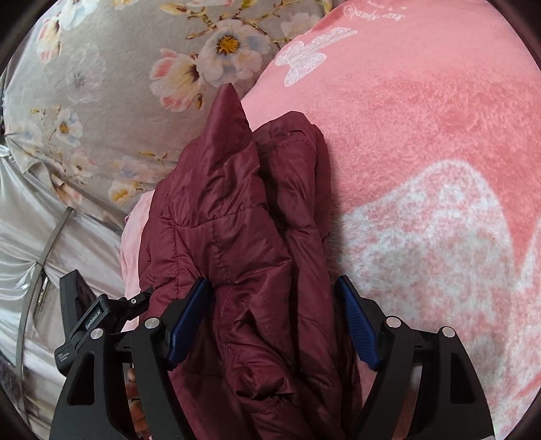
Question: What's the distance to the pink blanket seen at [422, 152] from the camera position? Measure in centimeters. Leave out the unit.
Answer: 10.3

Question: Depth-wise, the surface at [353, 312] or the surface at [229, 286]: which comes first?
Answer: surface at [353, 312]

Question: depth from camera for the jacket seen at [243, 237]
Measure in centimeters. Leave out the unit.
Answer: 10.6

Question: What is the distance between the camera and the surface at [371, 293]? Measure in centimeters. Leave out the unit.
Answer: 9.9

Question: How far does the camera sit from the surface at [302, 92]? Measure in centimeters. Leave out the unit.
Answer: 27.5

